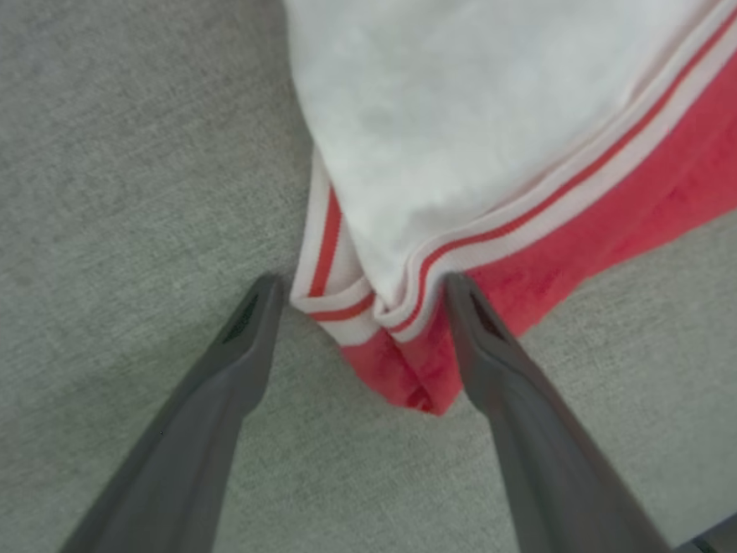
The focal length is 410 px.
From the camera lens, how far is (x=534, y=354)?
117mm

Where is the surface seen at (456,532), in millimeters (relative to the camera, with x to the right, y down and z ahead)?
(29, 83, 136)

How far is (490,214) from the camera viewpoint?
0.096m

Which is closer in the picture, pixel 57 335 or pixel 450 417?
pixel 57 335

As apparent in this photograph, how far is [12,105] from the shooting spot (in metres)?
0.079

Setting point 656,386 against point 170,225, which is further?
point 656,386

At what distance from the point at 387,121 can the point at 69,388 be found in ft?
0.331

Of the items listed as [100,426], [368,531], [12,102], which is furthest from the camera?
[368,531]

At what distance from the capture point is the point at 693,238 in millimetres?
114

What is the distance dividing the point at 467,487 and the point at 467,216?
86 mm

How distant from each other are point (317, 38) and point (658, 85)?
7.6cm

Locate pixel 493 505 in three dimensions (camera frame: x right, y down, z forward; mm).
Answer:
(40, 73, 134)

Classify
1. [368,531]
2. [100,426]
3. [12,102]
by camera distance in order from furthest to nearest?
[368,531] > [100,426] > [12,102]

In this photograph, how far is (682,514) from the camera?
0.521ft

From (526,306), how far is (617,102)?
51 mm

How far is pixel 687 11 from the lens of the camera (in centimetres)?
8.7

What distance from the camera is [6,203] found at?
84 millimetres

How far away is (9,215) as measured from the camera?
0.085 meters

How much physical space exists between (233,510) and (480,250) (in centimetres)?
10.0

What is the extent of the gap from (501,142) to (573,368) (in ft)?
0.230

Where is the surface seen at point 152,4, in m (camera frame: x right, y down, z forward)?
(-0.044, -0.056, 0.078)

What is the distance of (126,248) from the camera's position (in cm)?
9.0

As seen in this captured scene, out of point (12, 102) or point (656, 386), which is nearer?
point (12, 102)
